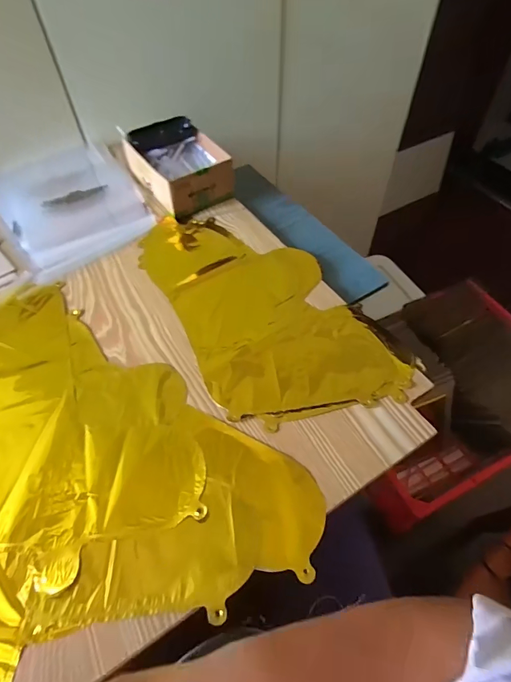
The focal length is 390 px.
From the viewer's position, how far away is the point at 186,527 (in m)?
0.382

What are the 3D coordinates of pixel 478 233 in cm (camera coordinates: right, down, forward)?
(110.1, -53.0, 194.8)

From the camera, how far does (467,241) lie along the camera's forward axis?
1993 millimetres

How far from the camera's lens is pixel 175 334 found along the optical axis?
528 mm

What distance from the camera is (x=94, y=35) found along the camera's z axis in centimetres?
71.4

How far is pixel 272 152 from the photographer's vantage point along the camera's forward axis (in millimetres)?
1053

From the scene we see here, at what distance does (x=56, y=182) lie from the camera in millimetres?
757

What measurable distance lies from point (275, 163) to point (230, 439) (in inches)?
34.73

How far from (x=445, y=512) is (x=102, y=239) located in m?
1.301

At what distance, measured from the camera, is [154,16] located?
0.750 m

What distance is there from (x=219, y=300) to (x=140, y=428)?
20.9 centimetres

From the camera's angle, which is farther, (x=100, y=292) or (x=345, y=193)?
(x=345, y=193)

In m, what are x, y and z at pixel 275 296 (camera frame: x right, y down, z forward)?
(0.029, -0.063, 0.565)

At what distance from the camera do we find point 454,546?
1.260m

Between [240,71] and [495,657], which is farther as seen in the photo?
[240,71]

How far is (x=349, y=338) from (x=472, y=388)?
473 mm

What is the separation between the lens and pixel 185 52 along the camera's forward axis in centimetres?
82.1

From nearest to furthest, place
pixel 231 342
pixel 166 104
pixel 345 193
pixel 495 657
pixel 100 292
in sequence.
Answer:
pixel 495 657 → pixel 231 342 → pixel 100 292 → pixel 166 104 → pixel 345 193

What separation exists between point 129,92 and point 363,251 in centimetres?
113.6

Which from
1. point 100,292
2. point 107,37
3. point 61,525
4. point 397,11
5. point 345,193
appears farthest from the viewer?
point 345,193

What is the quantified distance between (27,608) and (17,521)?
0.263ft

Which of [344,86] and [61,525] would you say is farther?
[344,86]

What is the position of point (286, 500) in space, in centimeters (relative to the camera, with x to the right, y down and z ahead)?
(3.0, 15.8, 39.4)
